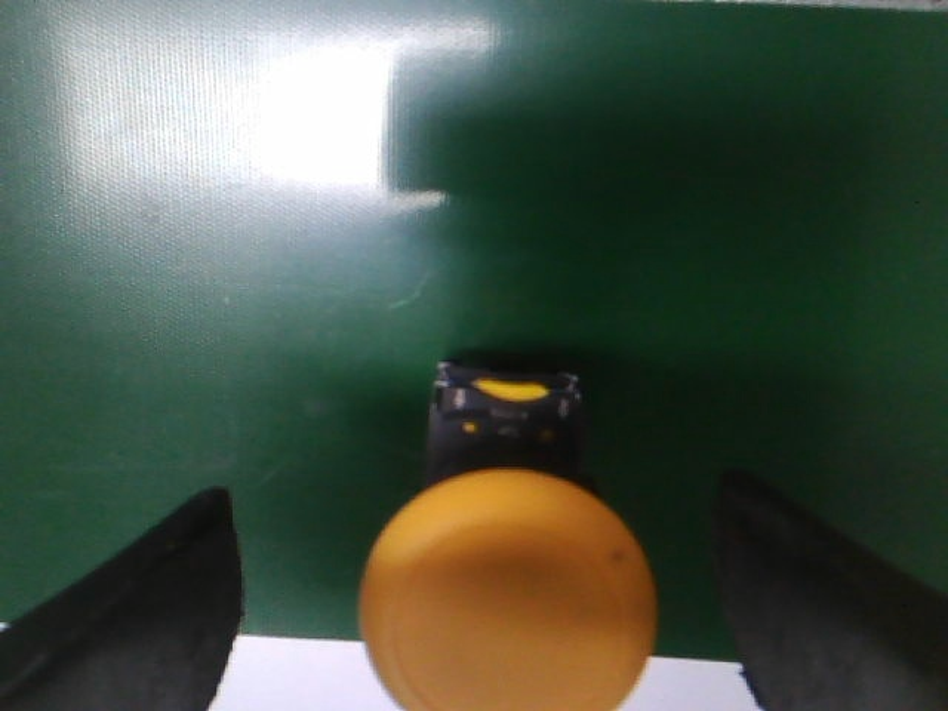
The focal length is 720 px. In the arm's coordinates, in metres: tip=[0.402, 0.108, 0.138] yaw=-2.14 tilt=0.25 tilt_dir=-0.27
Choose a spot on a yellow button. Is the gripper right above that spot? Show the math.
Yellow button: pixel (508, 600)
Where the gripper would land: (483, 536)
Gap right in the image ≈ 0.004 m
Gap up in the image ≈ 0.000 m
Image right, in the arm's axes = (cos(yaw), sin(yaw)) = (cos(-2.14), sin(-2.14)) = (-0.539, -0.842)
Image up, in the arm's axes = (-sin(yaw), cos(yaw)) = (0.842, -0.539)
Move = gap right × image right + gap up × image up = 0.004 × (-0.539, -0.842) + 0.000 × (0.842, -0.539) = (-0.002, -0.003) m
New position = tip + move = (0.402, 0.108) + (-0.002, -0.003) = (0.400, 0.105) m
Distance to move = √((-0.002)² + (-0.003)²) = 0.004 m
Lined up (within 0.02 m)? 0.004 < 0.02, so yes
